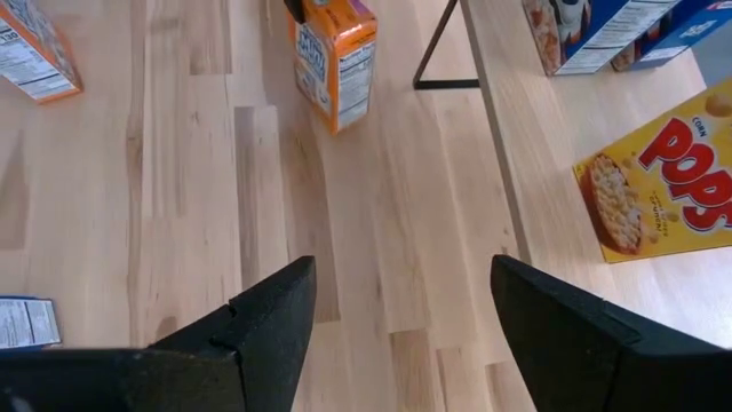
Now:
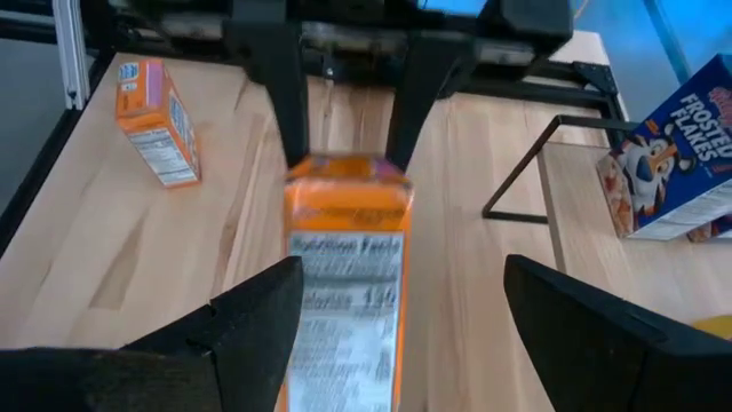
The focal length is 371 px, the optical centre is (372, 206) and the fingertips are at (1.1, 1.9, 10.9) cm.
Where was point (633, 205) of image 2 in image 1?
[559, 36]
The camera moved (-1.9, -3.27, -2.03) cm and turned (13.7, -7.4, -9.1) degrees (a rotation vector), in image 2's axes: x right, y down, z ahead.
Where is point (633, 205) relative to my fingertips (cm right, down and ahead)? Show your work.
In image 1: (559, 36)
Lens distortion: small
Corrected for the turn = (559, 36) rotated by (-13.7, 7.4, 9.1) degrees = (626, 160)
Parallax in y = 160 - 205 = -45 px
Pixels from centre = 160 - 206 = -46 px
Depth = (focal length · move down - pixels from centre · move ahead) / parallax = (371 · (-3.27) - (-46) · (-2.03)) / (-45) = (-1213.17 - 93.38) / (-45) = -1306.55 / (-45) = 29.0 cm
Right of the camera ≈ 20.6 cm
Down from the camera ≈ -0.1 cm
Offset = (right, down, depth) - fingertips = (20.6, -0.1, 29.0) - (1.1, 1.9, 10.9) = (19.5, -2.0, 18.1) cm
Between the fingers? no
